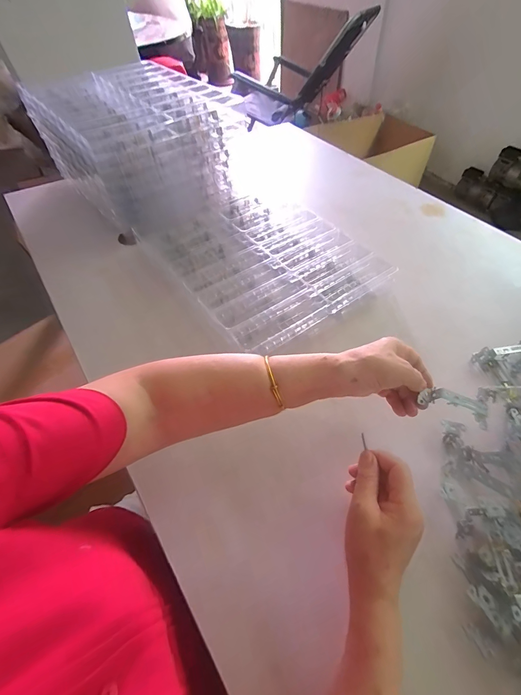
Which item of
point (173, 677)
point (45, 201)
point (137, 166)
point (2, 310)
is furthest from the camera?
point (2, 310)

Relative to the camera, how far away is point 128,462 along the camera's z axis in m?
0.369

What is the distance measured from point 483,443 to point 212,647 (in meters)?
0.389

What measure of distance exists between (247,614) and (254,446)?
0.573 feet

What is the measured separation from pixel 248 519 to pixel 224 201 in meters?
0.748

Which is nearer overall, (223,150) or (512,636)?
(512,636)

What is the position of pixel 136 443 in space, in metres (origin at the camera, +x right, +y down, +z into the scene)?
(-0.123, 0.097, 0.352)

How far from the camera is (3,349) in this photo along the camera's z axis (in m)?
0.947

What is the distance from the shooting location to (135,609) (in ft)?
0.810

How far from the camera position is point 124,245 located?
75.7cm

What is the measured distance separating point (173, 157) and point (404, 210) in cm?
57.4

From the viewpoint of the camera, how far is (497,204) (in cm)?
213.3

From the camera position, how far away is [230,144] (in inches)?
30.78

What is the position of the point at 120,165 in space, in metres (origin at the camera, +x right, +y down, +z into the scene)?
(-0.264, -0.353, 0.657)

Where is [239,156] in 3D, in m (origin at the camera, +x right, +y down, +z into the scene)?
(-0.046, -0.473, 0.806)

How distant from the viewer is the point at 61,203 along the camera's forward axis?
870 mm

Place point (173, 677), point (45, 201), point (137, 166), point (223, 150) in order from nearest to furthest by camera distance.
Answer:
1. point (173, 677)
2. point (137, 166)
3. point (223, 150)
4. point (45, 201)

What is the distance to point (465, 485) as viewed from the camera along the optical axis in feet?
1.276

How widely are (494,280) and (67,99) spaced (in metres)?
1.018

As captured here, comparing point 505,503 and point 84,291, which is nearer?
point 505,503

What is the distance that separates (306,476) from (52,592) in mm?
286

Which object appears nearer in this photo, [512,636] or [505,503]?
[512,636]

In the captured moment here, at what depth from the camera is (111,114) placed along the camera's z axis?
698 mm
